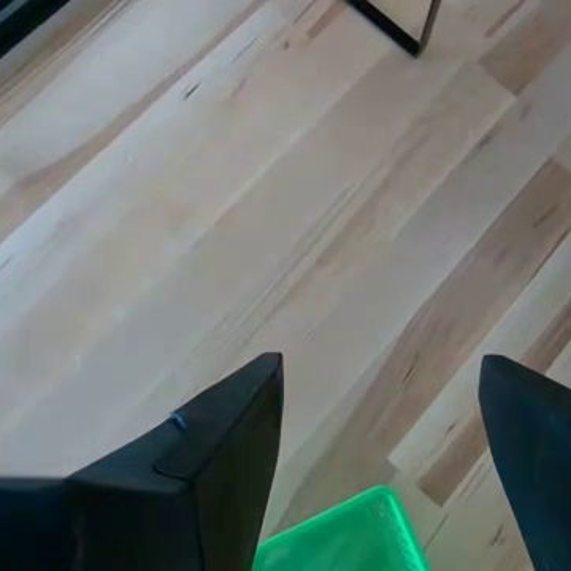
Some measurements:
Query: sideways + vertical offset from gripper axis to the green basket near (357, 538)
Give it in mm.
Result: 3 to the left, 187 down
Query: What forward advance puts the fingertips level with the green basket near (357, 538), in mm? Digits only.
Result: 139
